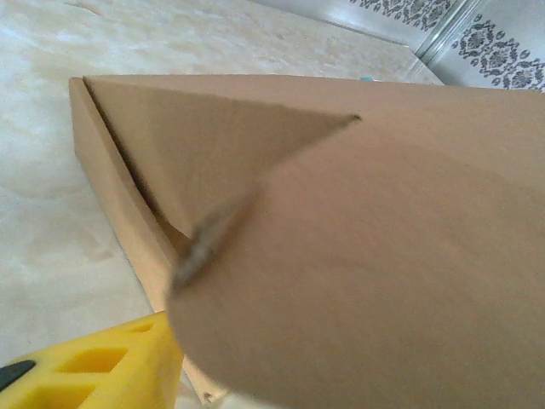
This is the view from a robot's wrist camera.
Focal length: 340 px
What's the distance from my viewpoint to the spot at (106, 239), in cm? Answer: 16.8 cm.
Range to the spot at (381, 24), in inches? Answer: 24.1 in.
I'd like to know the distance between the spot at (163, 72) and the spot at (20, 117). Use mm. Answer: 116 mm.
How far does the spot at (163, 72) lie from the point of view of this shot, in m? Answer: 0.273 m.
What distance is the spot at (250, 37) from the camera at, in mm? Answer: 385 mm.
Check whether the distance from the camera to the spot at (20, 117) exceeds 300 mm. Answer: No.
